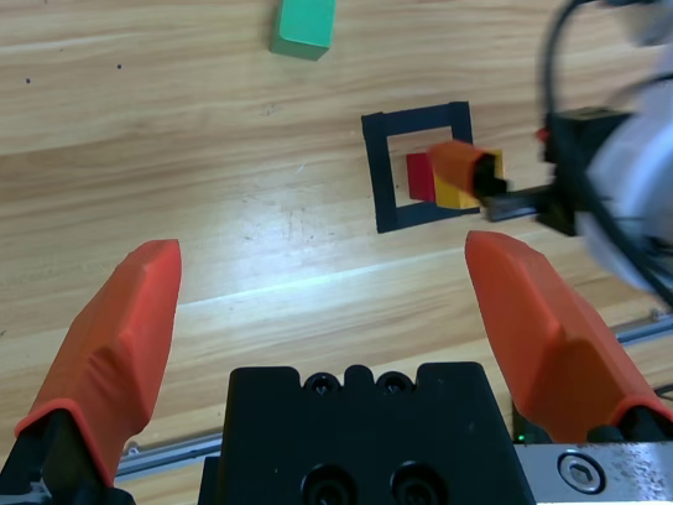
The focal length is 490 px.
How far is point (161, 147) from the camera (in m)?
0.386
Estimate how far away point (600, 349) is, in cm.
9.2
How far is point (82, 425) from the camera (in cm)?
8.5
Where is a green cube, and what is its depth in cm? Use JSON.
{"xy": [306, 24], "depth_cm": 36.0}
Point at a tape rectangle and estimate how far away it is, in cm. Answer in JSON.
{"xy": [386, 180], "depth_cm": 42.7}
